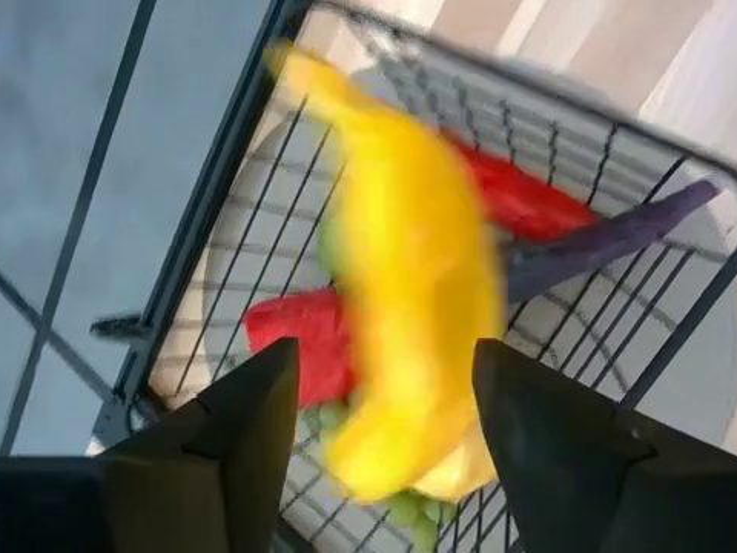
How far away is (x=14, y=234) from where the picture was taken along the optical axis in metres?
2.010

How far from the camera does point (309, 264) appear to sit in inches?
15.05

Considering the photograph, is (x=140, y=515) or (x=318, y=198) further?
(x=318, y=198)

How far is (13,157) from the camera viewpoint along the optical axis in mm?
1988

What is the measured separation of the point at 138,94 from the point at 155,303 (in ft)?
4.880

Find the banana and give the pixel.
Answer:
(412, 292)

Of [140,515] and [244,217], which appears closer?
[140,515]

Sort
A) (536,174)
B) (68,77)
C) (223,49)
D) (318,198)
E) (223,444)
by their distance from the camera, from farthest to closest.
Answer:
(68,77) → (223,49) → (318,198) → (536,174) → (223,444)

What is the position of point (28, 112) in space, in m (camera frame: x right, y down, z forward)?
(-1.374, -0.661, 1.920)

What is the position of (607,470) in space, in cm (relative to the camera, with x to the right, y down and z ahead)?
(3.0, 2.4, 6.3)

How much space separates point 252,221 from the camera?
0.400 metres

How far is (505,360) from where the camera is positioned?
9.4cm

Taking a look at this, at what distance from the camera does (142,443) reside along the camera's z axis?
61 mm

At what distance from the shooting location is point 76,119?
5.871ft

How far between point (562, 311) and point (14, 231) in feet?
7.735

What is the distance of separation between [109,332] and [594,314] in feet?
1.296

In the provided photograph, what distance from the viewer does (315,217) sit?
0.377 m

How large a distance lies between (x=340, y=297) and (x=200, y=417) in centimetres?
23.9
